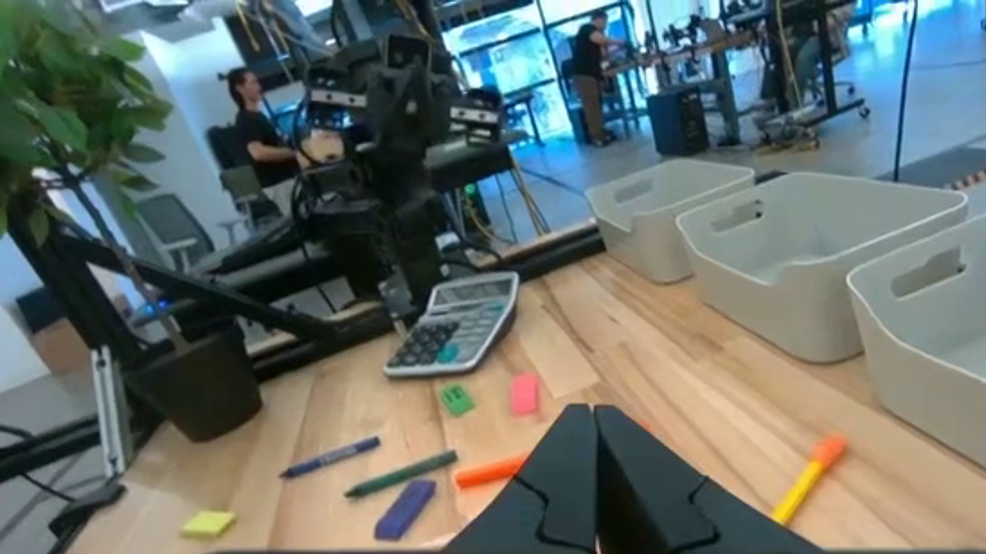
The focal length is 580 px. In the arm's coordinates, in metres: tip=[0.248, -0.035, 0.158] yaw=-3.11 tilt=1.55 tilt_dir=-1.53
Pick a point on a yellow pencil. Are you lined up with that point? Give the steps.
Yellow pencil: pixel (830, 448)
Spot straight below the gripper: below the picture
Offset right in the picture ≈ 0.106 m
Offset up in the picture ≈ 0.182 m
Picture right, in the arm's axes = (cos(yaw), sin(yaw)) = (cos(-3.11), sin(-3.11)) = (-1.000, -0.032)
Picture up, in the arm's axes = (-sin(yaw), cos(yaw)) = (0.032, -1.000)
Move = offset right × picture right + offset up × picture up = 0.106 × (-1.000, -0.032) + 0.182 × (0.032, -1.000) = (-0.100, -0.185) m
New position = tip + move = (0.248, -0.035) + (-0.100, -0.185) = (0.148, -0.220) m
Length of the move = √((-0.100)² + (-0.185)²) = 0.210 m
Lined up (within 0.02 m)? 0.210 ≥ 0.02, so no
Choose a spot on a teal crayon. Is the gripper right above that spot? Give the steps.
Teal crayon: pixel (382, 482)
Spot straight below the gripper: below the picture
Offset right in the picture ≈ -0.188 m
Offset up in the picture ≈ 0.263 m
Picture right, in the arm's axes = (cos(yaw), sin(yaw)) = (cos(-3.11), sin(-3.11)) = (-1.000, -0.032)
Picture up, in the arm's axes = (-sin(yaw), cos(yaw)) = (0.032, -1.000)
Move = offset right × picture right + offset up × picture up = -0.188 × (-1.000, -0.032) + 0.263 × (0.032, -1.000) = (0.196, -0.257) m
New position = tip + move = (0.248, -0.035) + (0.196, -0.257) = (0.444, -0.292) m
Length of the move = √(0.196² + (-0.257)²) = 0.323 m
Lined up (within 0.02 m)? 0.323 ≥ 0.02, so no
